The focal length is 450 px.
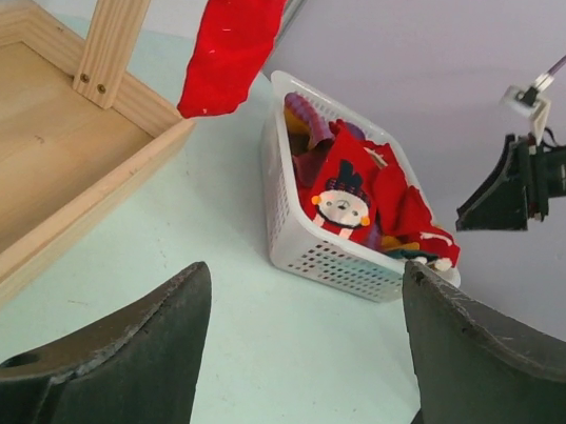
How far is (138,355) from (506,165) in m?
0.48

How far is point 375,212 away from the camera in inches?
20.81

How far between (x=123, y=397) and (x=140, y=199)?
1.442 feet

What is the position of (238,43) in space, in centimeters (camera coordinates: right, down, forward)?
(-3.1, -11.8, 32.1)

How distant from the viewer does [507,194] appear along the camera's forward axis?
47.6 cm

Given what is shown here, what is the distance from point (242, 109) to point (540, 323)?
2.078 ft

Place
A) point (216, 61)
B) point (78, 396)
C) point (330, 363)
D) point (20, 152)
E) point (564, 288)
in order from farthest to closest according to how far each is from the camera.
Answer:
1. point (564, 288)
2. point (330, 363)
3. point (20, 152)
4. point (216, 61)
5. point (78, 396)

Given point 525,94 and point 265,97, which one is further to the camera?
point 265,97

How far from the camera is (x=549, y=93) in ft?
2.27

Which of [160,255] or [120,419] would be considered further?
[160,255]

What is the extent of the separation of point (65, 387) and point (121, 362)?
0.02 meters

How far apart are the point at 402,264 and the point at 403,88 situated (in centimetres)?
44.6

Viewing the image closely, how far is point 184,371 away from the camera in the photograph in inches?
4.68

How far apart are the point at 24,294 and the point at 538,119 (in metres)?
0.52

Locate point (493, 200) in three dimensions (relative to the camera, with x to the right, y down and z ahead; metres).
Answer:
(0.234, -0.013, 0.487)

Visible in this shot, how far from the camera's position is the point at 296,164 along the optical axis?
55.8cm

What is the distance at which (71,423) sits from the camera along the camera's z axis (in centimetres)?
6.5

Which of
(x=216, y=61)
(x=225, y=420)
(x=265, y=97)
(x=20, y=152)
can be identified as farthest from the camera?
(x=265, y=97)

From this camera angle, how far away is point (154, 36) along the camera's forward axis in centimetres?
77.0

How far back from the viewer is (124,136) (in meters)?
0.55

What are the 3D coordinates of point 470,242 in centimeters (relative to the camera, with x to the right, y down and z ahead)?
(34.3, 5.6, 80.6)

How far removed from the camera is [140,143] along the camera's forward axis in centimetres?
55.2

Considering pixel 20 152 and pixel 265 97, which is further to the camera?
pixel 265 97
